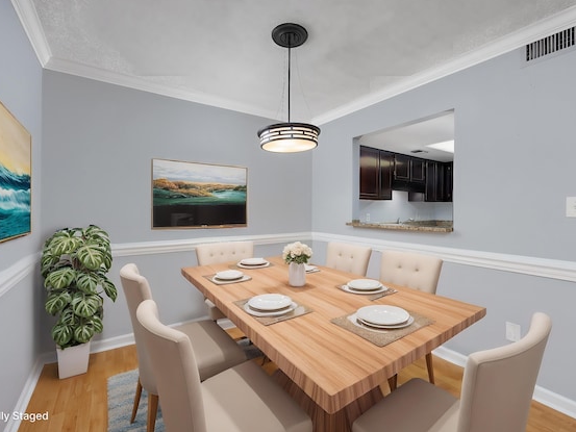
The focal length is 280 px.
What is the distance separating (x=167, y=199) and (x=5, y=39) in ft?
5.42

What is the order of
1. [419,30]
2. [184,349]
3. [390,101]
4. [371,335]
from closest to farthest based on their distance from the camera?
1. [184,349]
2. [371,335]
3. [419,30]
4. [390,101]

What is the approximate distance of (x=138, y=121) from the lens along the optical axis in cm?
278

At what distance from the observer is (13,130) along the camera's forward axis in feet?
5.22

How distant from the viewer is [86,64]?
8.04ft

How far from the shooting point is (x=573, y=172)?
184 centimetres

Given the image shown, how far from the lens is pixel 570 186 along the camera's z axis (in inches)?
73.1

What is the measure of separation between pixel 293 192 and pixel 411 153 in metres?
2.59

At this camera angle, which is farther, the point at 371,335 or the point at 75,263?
the point at 75,263

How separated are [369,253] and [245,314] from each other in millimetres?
1424

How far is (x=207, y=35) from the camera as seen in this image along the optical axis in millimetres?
2043

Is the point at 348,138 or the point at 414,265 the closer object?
the point at 414,265

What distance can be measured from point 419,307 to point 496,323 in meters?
1.24

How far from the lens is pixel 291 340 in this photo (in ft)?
3.61

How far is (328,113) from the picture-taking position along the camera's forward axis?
3725 mm

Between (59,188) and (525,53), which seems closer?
(525,53)

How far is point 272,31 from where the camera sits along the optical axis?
2.00 metres

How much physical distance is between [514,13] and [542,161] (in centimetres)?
101

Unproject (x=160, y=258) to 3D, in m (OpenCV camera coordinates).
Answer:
(-1.32, 0.45, 2.91)

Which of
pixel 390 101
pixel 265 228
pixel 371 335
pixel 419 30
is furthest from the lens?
pixel 265 228

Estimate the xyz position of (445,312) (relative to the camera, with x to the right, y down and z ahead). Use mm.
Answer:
(772, 476, 1384)

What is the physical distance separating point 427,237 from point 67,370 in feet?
10.7

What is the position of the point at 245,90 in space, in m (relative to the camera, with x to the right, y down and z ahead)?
(-0.45, -1.34, 2.98)
